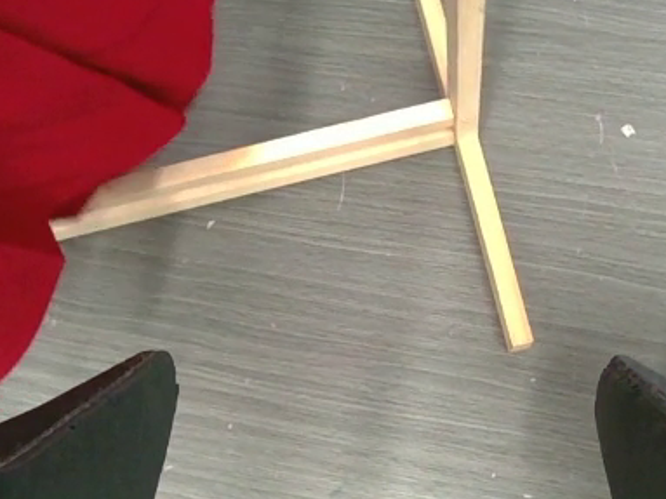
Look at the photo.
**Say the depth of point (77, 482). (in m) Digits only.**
0.106

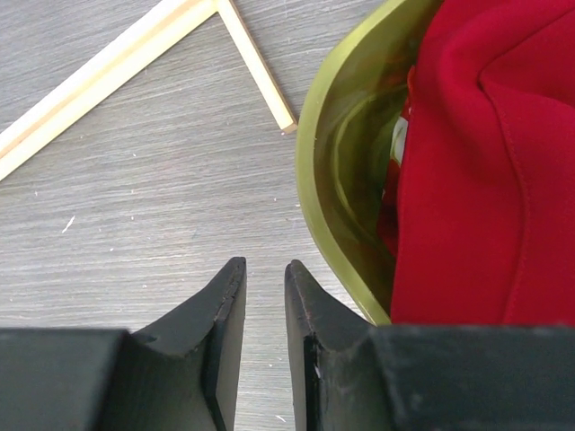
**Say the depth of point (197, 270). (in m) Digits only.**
0.370

